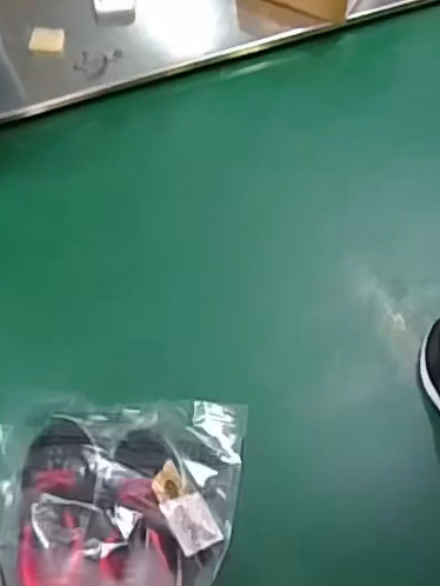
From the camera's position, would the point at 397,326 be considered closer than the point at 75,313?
Yes

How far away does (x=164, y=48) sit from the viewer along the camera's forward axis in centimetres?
96.4

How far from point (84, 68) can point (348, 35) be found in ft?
1.303

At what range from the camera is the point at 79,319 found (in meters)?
1.037

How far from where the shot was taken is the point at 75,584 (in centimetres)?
53.9

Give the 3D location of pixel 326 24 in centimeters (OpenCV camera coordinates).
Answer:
(15.6, -39.5, 96.8)

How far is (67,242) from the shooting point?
3.348 feet

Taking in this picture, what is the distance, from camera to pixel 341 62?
1.024 m

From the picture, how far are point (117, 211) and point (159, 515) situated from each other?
1.864 ft

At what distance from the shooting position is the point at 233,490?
666 mm

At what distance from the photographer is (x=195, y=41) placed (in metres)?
0.973

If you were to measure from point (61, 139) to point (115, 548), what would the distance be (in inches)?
23.84

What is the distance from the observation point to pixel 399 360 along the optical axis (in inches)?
29.10

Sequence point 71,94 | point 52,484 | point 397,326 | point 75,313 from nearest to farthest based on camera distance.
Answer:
1. point 52,484
2. point 397,326
3. point 71,94
4. point 75,313

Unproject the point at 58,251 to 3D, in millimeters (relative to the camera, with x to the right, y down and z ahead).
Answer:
(-238, -62, 1014)

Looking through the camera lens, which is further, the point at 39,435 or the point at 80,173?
the point at 80,173

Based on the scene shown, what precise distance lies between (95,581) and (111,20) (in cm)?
74.2

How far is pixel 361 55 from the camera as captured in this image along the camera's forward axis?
1.021 metres

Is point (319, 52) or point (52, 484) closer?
point (52, 484)

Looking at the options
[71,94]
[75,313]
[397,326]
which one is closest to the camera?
[397,326]

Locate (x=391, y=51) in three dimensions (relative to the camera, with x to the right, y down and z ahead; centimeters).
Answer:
(26.7, -37.8, 102.4)

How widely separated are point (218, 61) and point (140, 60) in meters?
0.115

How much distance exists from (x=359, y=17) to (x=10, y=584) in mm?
867
